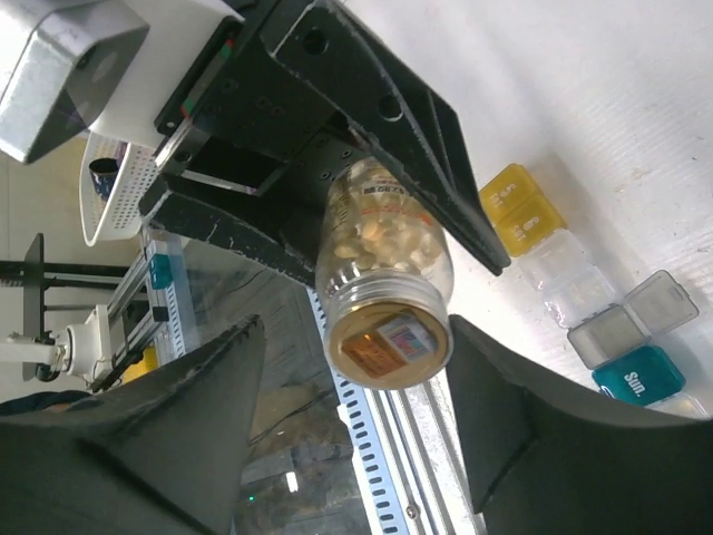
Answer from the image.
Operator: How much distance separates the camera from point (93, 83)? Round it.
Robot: 0.12 m.
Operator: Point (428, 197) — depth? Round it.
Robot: 0.16 m.
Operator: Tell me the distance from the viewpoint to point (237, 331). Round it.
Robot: 0.12 m.
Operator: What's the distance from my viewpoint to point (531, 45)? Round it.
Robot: 0.32 m.
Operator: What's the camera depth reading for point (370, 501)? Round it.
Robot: 0.41 m.
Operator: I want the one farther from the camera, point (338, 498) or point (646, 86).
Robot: Point (338, 498).
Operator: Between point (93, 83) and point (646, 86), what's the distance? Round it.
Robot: 0.30 m.
